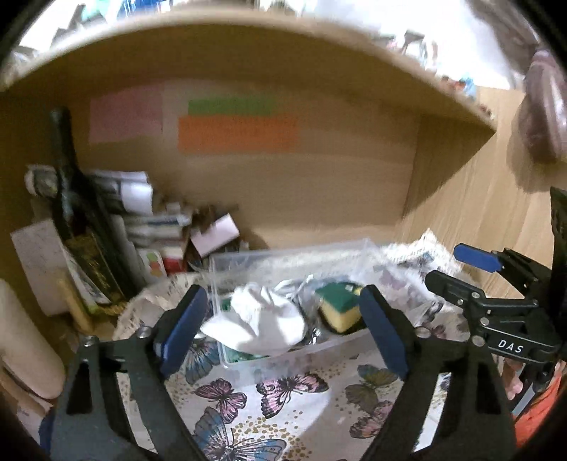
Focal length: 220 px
Let me know the depth of pixel x=414, y=350. Use centimeters. -> 6 cm
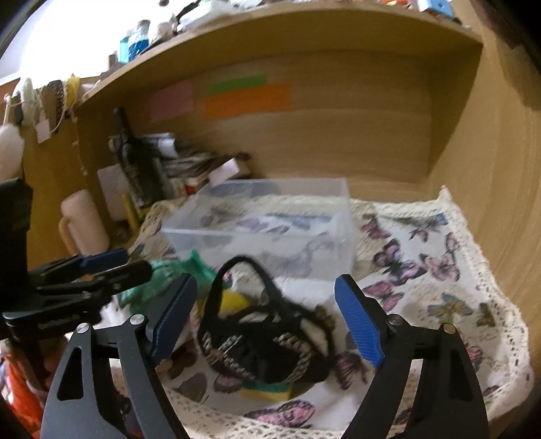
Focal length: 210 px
Let me know the depth of pixel x=426, y=281. Use centimeters. -> 21 cm
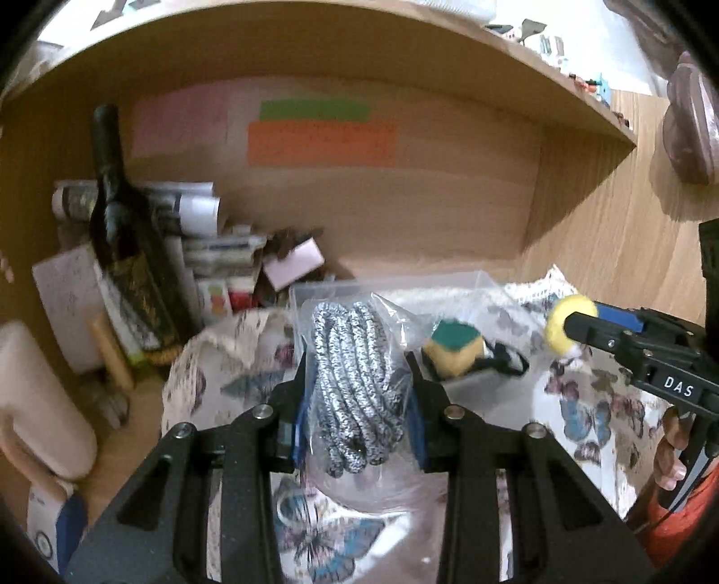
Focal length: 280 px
Let me know the depth of pixel x=469, y=233. Use centimeters. -> 47 cm
